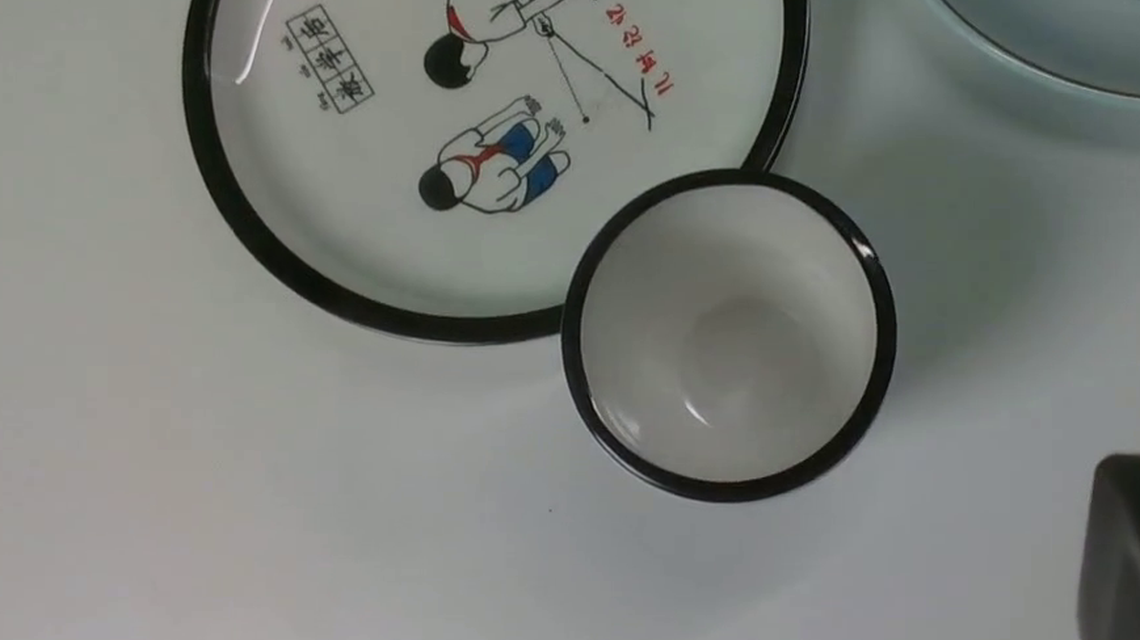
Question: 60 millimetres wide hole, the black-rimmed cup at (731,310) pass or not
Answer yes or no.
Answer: no

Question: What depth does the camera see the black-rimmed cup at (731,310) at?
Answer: It's 32.6 centimetres away.

